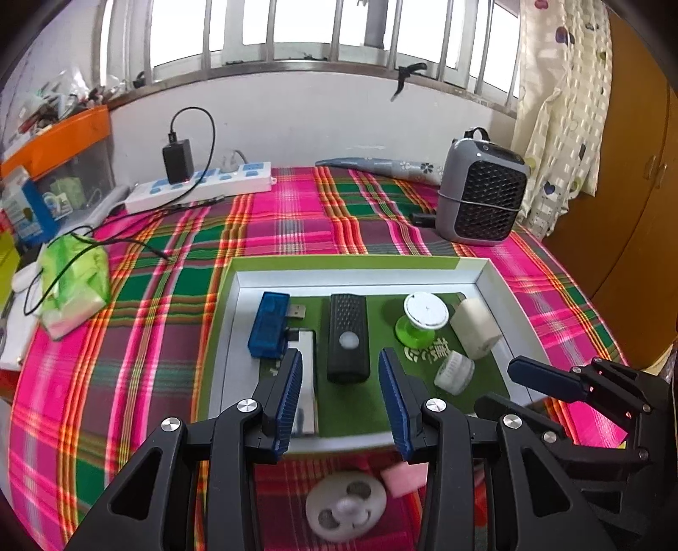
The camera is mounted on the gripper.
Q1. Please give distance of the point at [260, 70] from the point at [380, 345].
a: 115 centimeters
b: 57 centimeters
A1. b

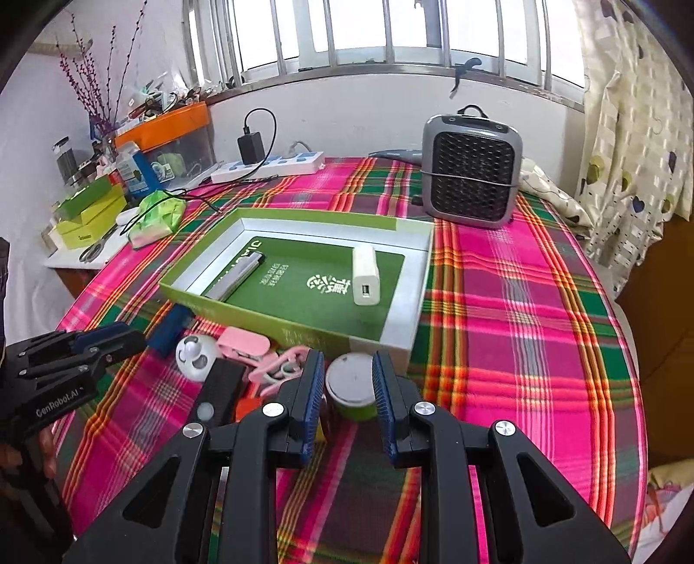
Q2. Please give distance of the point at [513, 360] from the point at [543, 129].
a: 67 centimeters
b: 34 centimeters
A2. a

